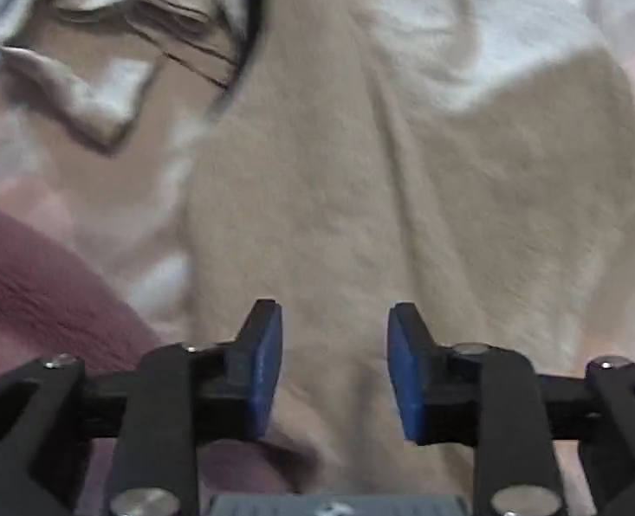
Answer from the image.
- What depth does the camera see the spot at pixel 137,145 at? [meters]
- ~0.286 m
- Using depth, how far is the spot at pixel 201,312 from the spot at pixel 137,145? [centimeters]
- ~8.5 cm
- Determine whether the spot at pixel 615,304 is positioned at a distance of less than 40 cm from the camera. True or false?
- true
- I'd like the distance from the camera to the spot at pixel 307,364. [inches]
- ~9.6 in
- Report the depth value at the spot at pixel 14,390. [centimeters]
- ~8.2 cm
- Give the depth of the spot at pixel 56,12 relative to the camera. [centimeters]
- ~29.1 cm
